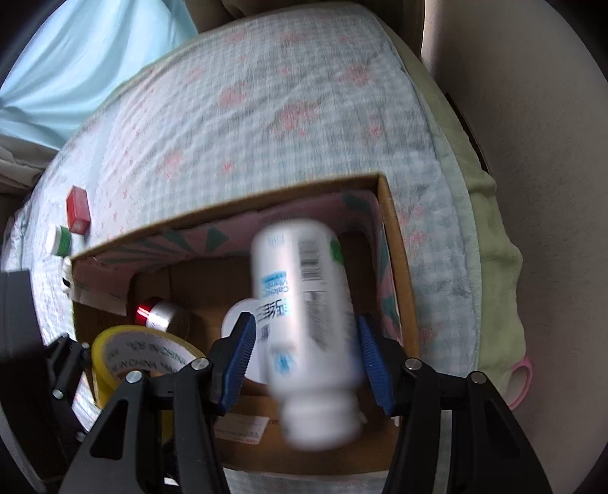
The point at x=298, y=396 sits 0.09m from the camera.
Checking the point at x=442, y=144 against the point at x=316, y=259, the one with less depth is the point at x=316, y=259.
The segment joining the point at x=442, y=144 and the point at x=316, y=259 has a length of 0.20m.
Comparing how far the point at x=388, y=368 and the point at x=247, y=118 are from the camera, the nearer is the point at x=388, y=368.
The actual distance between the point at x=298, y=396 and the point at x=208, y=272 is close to 0.17m.
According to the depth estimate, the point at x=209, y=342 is 0.22m from the camera.
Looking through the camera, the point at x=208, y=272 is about 0.23m away.
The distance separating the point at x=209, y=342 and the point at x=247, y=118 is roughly 0.26m.
